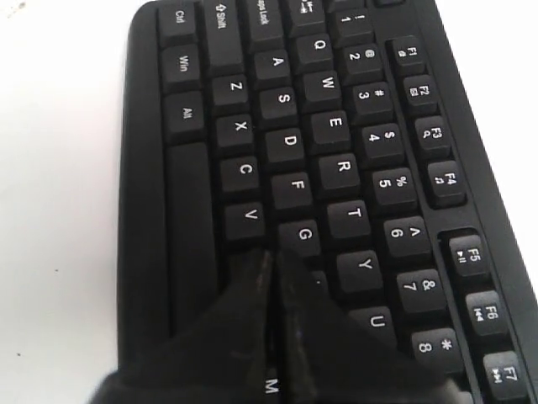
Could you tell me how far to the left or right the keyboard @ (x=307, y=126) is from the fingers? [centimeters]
Estimate: 1.5 cm to the right.

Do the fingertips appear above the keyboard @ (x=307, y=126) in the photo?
No.

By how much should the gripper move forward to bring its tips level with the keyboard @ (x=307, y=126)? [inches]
It's 2.5 in.

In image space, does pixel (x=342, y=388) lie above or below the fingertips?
Pixel (x=342, y=388) appears below the fingertips in the photo.

